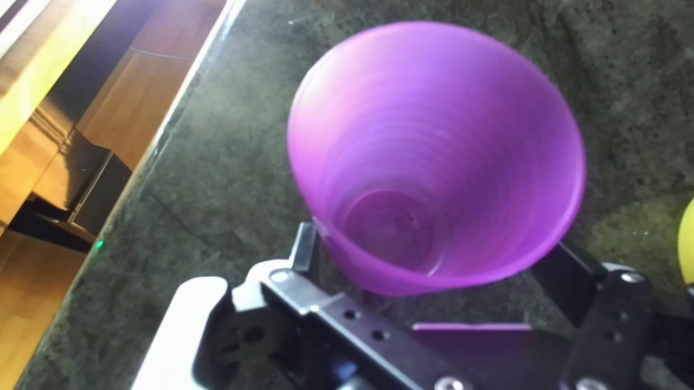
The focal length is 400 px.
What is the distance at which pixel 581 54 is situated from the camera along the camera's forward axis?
8.95 inches

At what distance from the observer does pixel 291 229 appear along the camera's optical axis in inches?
6.98

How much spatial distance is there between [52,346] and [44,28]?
1.038 feet

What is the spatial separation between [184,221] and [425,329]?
0.122 m

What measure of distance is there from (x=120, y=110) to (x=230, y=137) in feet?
3.623

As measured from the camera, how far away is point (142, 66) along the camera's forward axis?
1.161 m

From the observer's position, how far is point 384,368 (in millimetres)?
74

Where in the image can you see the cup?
(434, 135)

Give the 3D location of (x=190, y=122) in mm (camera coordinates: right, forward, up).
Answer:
(-79, 196, 37)

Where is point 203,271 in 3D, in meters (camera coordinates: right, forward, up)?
(-0.062, 0.168, -0.031)

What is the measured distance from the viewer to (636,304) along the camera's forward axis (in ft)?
0.327

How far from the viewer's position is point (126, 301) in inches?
6.38

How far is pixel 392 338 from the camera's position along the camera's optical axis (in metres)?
0.084

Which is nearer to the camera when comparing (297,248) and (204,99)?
(297,248)

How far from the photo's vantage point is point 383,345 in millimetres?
82

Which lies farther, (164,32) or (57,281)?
(164,32)

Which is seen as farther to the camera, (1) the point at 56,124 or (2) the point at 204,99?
(1) the point at 56,124

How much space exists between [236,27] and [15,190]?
29.2cm
